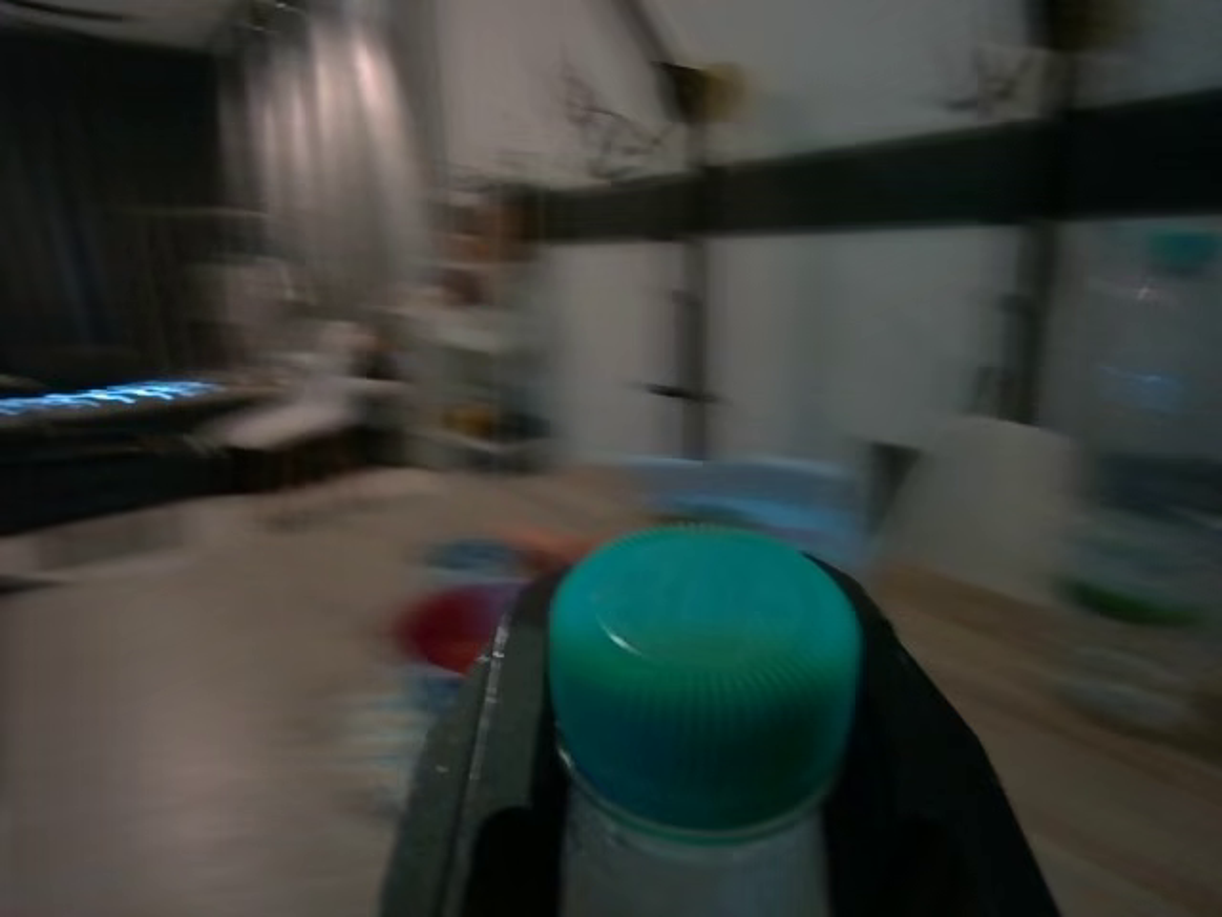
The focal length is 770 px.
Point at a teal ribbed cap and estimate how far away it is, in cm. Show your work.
Location: (707, 660)
Edges: (550, 678), (856, 678)
Apparent size = 856 − 550 = 306 px
Physical size ≈ 2.7 cm
Depth = focal length × physical size / apparent size = 770 × 2.7 / 306 = 6.8 cm
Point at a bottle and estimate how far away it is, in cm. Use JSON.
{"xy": [1142, 583], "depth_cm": 42.4}
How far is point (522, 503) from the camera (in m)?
0.922
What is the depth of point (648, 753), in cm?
6.3
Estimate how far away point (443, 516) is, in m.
0.865
